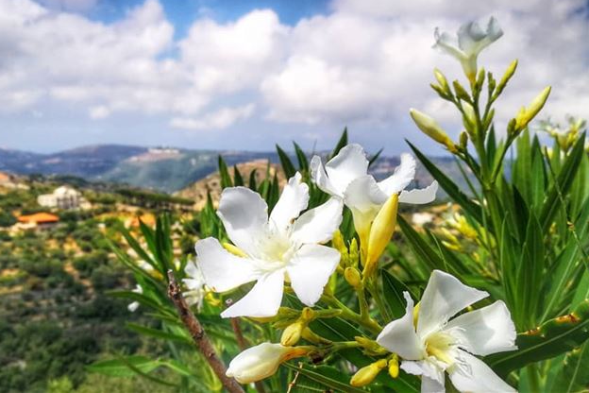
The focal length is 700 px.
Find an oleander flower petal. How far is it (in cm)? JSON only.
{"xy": [484, 330], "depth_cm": 21.7}
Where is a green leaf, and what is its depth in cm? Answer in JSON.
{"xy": [562, 184], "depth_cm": 37.0}
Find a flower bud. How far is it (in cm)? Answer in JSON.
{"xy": [381, 231], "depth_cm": 21.7}
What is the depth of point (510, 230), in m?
0.326
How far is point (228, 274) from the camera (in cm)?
22.7
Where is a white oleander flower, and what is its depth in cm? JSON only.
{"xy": [271, 248], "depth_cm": 23.1}
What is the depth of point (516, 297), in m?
0.306
